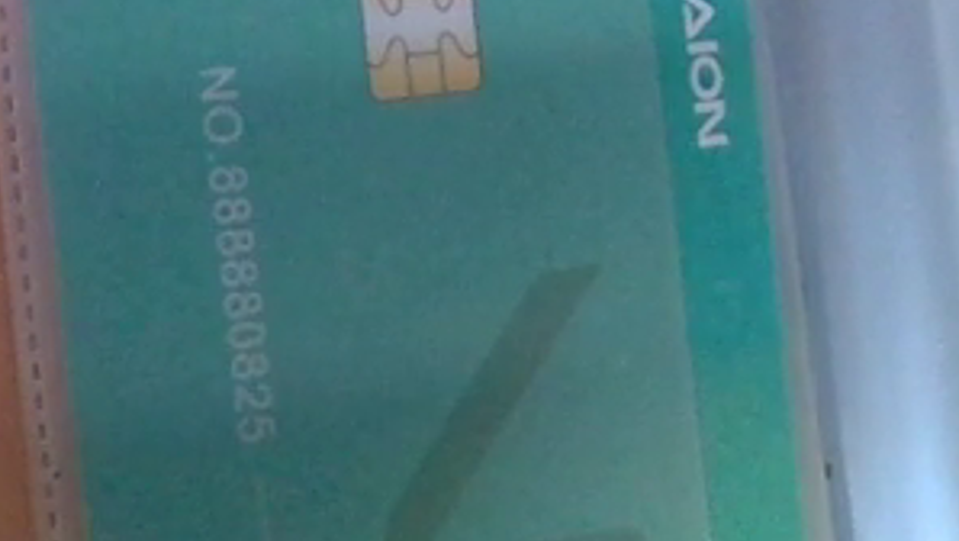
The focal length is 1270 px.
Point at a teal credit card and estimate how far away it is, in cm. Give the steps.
Pixel: (426, 346)
Endpoints: (73, 421), (784, 356)
Apparent span = √((784 − 73)² + (421 − 356)²) = 714 px
Actual span ≈ 5.4 cm
Depth = focal length × actual span ÷ apparent span = 1270 × 5.4 ÷ 714 = 9.6 cm
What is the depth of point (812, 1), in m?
0.101
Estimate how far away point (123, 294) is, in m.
0.090
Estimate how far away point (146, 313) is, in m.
0.090
